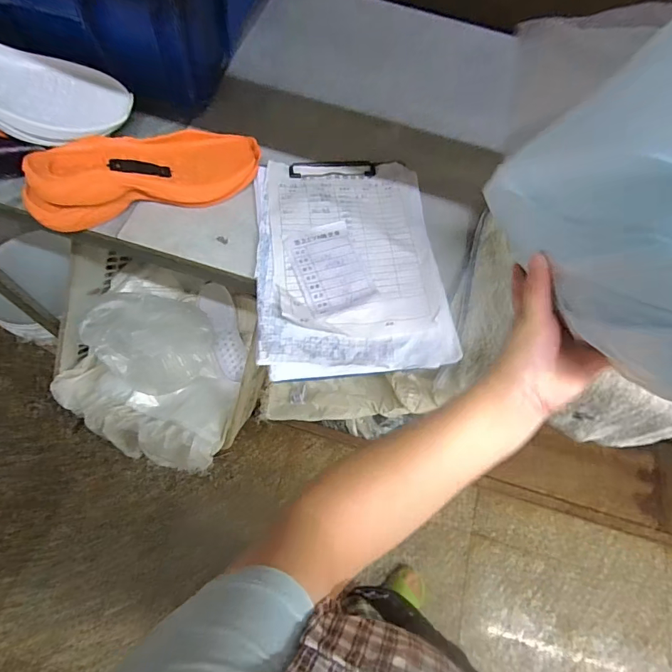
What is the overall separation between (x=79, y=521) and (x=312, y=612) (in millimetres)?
1443

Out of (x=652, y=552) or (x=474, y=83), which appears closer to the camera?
(x=474, y=83)

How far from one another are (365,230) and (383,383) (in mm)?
831

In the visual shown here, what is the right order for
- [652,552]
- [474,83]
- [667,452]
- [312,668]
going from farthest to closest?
[667,452]
[652,552]
[474,83]
[312,668]

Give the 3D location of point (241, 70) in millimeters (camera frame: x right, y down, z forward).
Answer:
(-146, -407, 648)

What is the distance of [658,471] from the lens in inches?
59.51

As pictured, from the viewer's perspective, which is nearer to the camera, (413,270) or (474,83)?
(413,270)

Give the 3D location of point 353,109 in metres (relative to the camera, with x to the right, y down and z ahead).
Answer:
(0.028, -0.355, 0.662)

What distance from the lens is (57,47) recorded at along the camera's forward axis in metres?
0.531

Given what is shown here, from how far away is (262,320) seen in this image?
1.532 feet

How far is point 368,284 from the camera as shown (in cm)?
50.4

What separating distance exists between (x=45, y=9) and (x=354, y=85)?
409mm

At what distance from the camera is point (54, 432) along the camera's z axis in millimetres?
1456

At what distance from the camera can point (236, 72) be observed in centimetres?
64.6

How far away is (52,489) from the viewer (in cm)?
141.2

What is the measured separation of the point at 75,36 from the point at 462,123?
0.523 metres

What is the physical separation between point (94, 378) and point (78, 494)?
633 mm

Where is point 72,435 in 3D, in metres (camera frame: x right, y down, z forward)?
(-0.920, 0.349, 1.476)

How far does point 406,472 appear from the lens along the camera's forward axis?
327 mm

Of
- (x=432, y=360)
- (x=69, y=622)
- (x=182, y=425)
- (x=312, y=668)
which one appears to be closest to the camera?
(x=312, y=668)

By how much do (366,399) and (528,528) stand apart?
0.665 metres

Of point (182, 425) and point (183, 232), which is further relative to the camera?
point (182, 425)

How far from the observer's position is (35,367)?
1.426 meters
